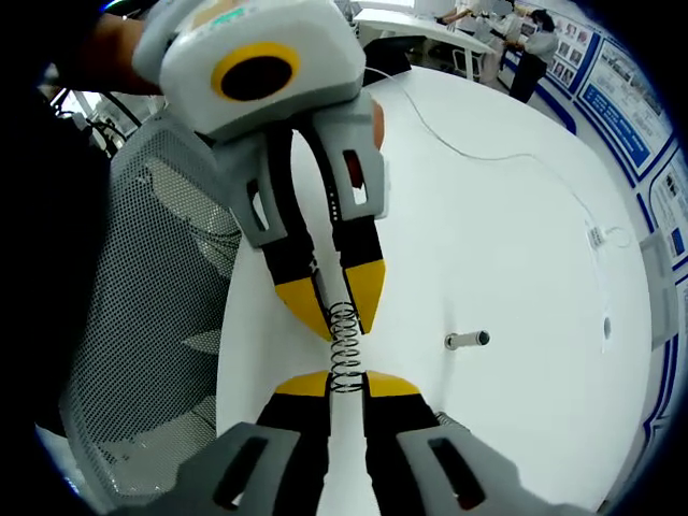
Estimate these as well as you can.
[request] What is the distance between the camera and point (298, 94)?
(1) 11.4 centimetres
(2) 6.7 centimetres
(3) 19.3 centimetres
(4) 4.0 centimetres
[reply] (2) 6.7 centimetres
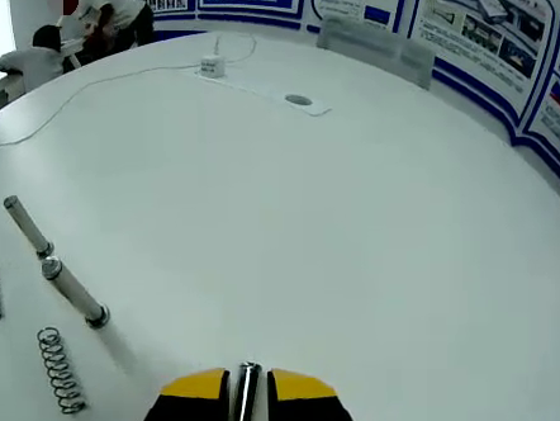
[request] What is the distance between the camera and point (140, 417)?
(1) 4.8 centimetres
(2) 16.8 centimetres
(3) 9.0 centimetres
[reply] (3) 9.0 centimetres
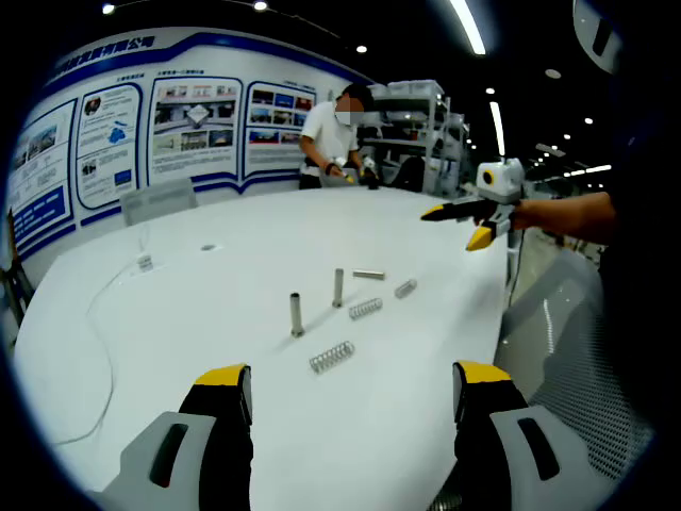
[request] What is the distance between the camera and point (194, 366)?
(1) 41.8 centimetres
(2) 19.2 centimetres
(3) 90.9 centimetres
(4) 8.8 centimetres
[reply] (2) 19.2 centimetres
